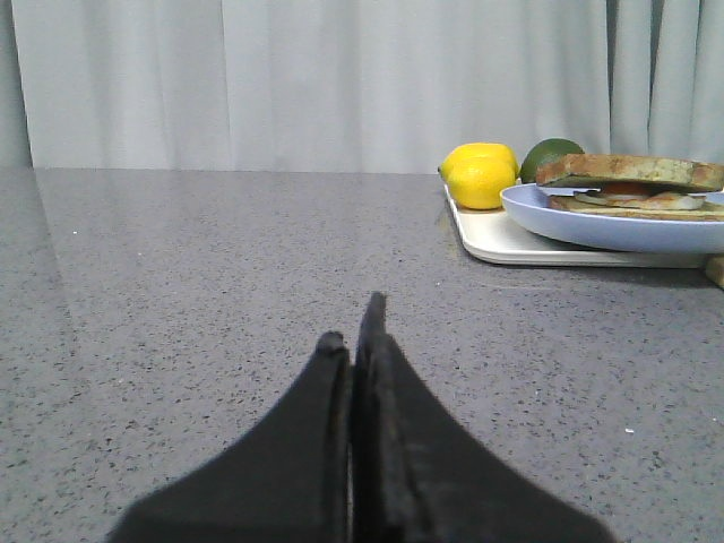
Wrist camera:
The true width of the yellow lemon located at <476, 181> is 7.0 cm.
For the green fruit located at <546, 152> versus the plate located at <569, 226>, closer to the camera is the plate.
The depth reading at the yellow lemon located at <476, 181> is 56.7 cm.
